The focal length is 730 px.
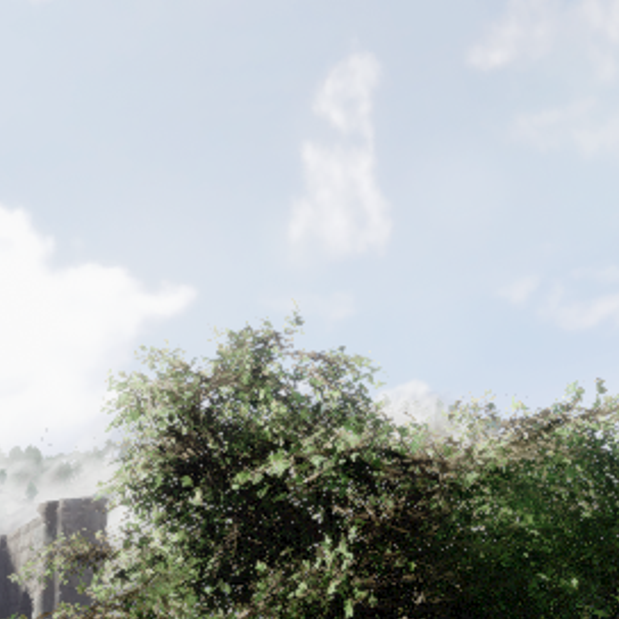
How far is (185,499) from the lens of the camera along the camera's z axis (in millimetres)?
9053

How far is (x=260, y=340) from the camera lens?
11.3 meters

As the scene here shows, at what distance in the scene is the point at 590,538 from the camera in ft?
26.7

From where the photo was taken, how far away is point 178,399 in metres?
9.10

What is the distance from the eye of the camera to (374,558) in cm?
722

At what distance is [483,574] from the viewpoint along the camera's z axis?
7.72 metres

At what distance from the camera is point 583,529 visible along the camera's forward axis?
8.49 meters

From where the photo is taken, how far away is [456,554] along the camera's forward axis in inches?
291

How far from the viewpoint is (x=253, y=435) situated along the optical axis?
355 inches
